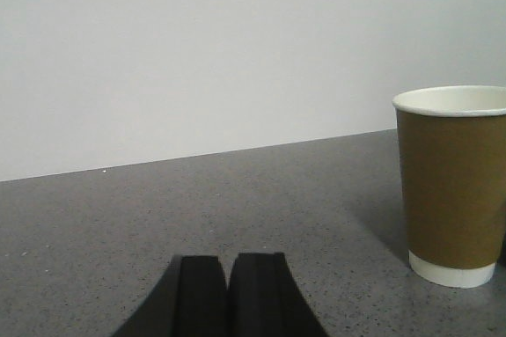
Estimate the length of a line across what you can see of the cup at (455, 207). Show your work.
Real span ≈ 14.9 cm
Endpoints: (455, 86), (455, 287)
Span in the image = 287 - 86 = 201 px
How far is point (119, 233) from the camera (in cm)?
45.7
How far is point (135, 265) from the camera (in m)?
0.391
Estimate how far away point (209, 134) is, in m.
0.693
